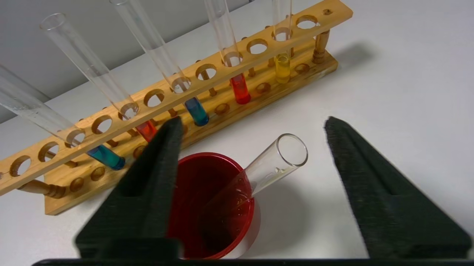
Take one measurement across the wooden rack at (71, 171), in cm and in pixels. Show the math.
Physical size: about 38.5 cm
Edge pixels: (24, 190), (328, 33)
Size in pixels = sqrt((328 - 24)^2 + (190 - 33)^2) = 342 px
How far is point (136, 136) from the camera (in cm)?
32.0
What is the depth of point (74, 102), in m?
0.40
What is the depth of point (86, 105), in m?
0.39
